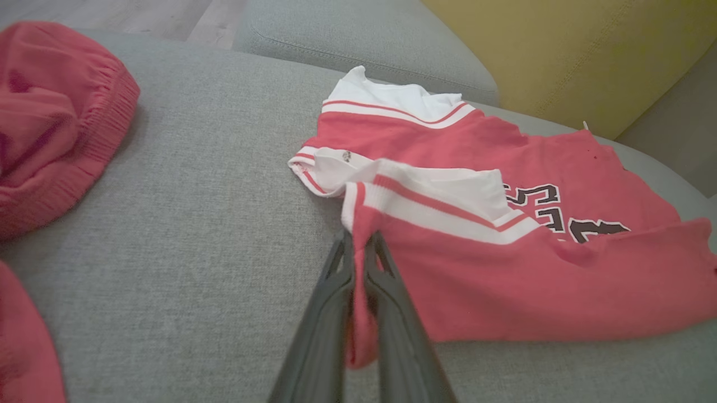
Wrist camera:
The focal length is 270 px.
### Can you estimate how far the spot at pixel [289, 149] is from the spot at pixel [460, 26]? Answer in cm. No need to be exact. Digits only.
87

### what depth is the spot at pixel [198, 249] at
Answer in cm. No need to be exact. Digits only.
14

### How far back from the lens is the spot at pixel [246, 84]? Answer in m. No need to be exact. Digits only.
0.25

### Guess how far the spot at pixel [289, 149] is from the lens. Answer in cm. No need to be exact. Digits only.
20

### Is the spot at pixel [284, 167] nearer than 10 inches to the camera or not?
Yes.

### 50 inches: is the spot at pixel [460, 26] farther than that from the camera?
No.

